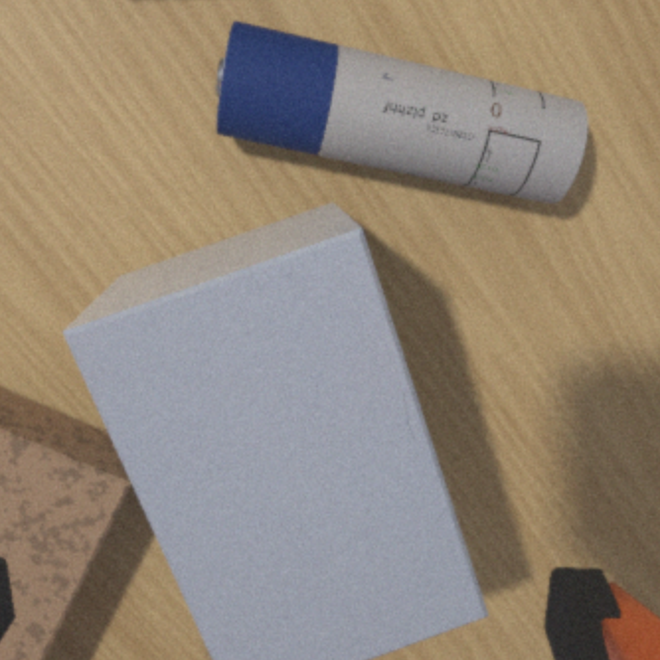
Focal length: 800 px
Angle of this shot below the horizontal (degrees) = 76
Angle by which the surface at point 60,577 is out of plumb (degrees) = 90
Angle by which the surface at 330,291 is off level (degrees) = 0
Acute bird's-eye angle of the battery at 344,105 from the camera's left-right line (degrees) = 11
